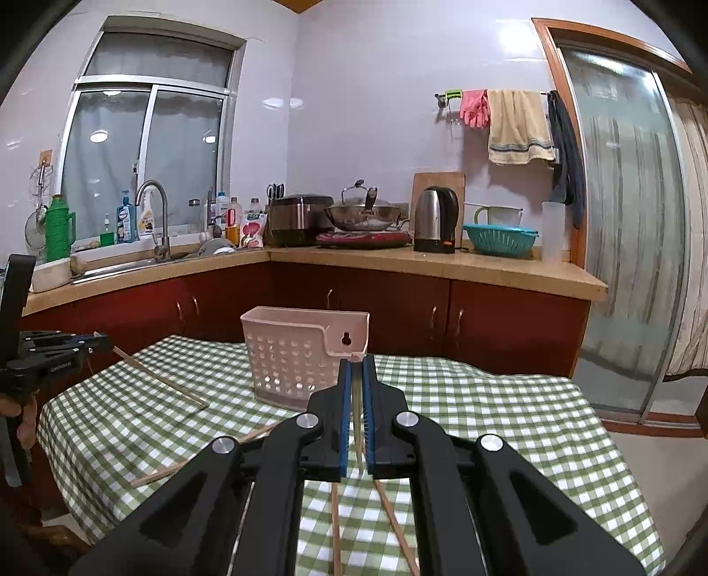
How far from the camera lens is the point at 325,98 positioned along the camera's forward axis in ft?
4.594

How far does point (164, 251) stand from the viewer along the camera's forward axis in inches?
40.85

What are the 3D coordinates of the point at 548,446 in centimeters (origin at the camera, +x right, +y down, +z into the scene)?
(27.2, 20.7, 26.9)

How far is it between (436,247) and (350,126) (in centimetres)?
100.9

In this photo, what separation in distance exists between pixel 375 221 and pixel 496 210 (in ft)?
1.520

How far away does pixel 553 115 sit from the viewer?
2.261ft

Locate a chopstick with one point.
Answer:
(356, 417)

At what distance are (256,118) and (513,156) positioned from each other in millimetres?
1537

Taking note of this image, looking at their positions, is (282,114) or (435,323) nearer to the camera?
(435,323)

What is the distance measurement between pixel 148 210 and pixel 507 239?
1.629 metres

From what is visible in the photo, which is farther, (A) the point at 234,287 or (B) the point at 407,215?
(B) the point at 407,215

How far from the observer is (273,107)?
1.489 m

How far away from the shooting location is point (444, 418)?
14.41 inches

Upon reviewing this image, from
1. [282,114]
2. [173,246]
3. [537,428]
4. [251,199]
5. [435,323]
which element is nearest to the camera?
[537,428]

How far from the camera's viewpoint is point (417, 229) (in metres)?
0.919

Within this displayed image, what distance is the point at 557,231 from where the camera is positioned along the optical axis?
71.1cm

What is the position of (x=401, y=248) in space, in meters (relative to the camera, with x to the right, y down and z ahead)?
(0.171, -0.191, 1.003)

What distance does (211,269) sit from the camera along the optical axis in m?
0.848

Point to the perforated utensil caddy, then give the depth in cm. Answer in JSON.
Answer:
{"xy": [294, 355], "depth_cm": 36.9}
